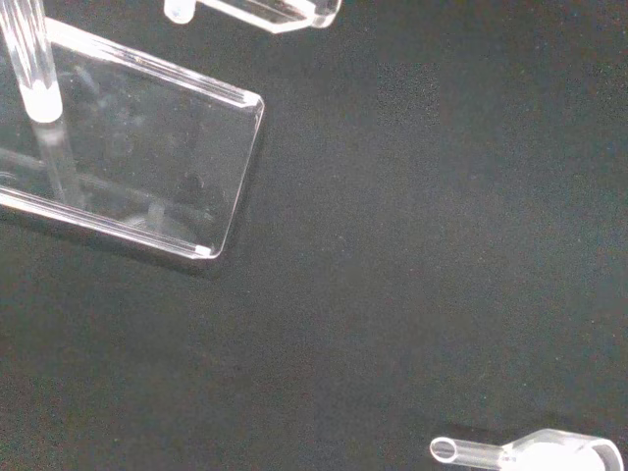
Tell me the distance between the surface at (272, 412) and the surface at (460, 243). The distance of the surface at (272, 412) from the surface at (460, 243) is about 14.2 cm.
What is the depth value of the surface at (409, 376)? The surface at (409, 376) has a depth from the camera of 31.0 cm.
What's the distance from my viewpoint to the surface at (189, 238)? The range from the camera to the surface at (189, 238) is 29.7 cm.
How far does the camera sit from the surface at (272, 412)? The surface at (272, 412) sits 28.5 cm from the camera.
